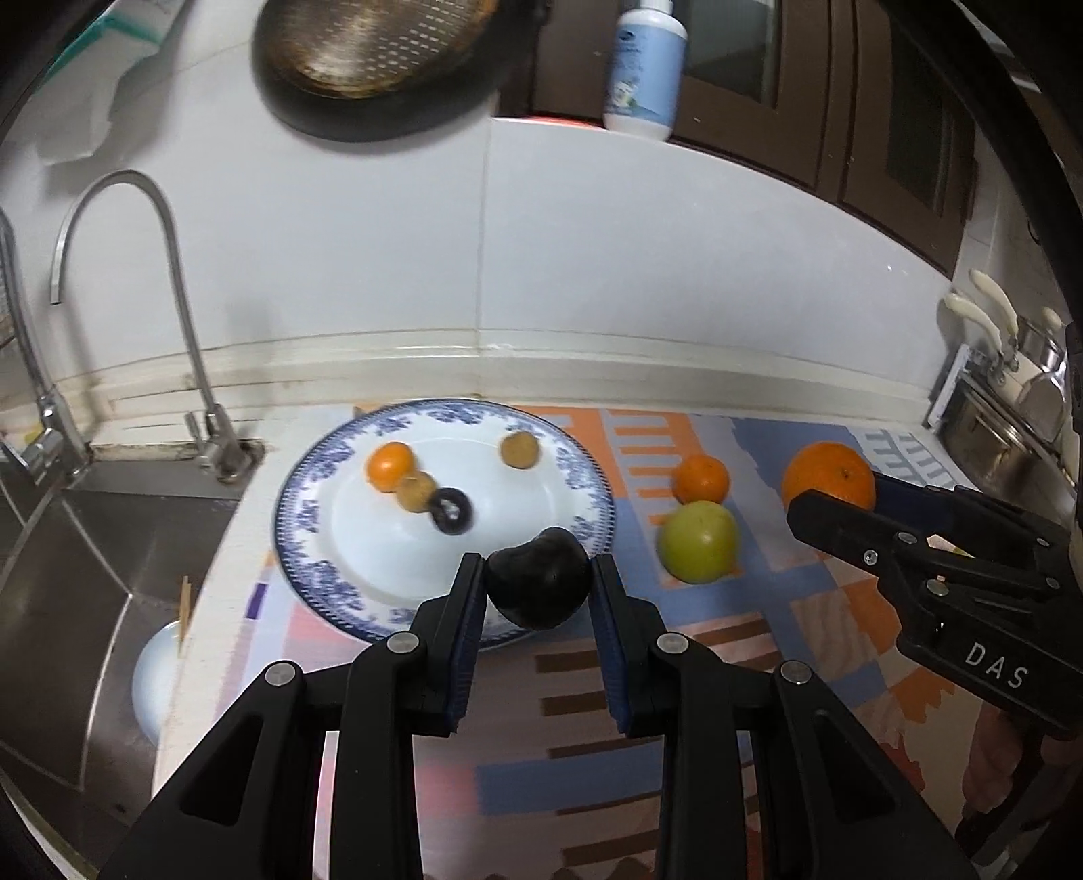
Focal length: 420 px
Prompt: If someone denied that the green apple is nearer the camera than the dark plum, would they be right or wrong?
1: right
2: wrong
Response: 1

Prompt: If someone blew on the blue-and-white plate seen at column 317, row 562 from the side facing the middle of the photo, which way would it drift in the image, right or left?
1: right
2: left
Response: 2

Prompt: Relative to the green apple, does the dark plum belong to the foreground or the background of the shot?
1: the background
2: the foreground
Response: 2

Prompt: Which image half, left or right, should the arm drop a lid in so it is on the other side from the part of the blue-and-white plate seen at column 317, row 562?
1: left
2: right
Response: 2

